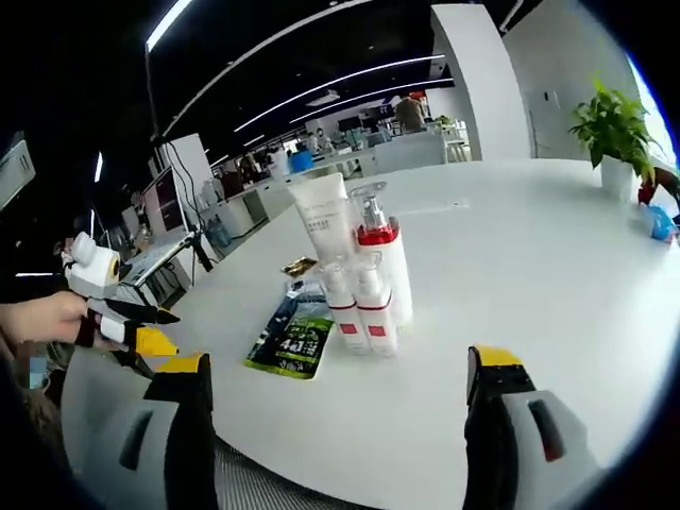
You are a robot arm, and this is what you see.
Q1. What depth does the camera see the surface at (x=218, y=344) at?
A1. Approximately 31.5 cm.

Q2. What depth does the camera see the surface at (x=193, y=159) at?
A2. Approximately 357.4 cm.

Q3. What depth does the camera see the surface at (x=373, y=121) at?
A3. Approximately 422.9 cm.

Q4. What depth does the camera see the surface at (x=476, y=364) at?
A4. Approximately 7.4 cm.

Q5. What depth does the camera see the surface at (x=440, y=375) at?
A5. Approximately 17.9 cm.

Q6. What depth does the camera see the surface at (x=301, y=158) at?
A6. Approximately 272.9 cm.

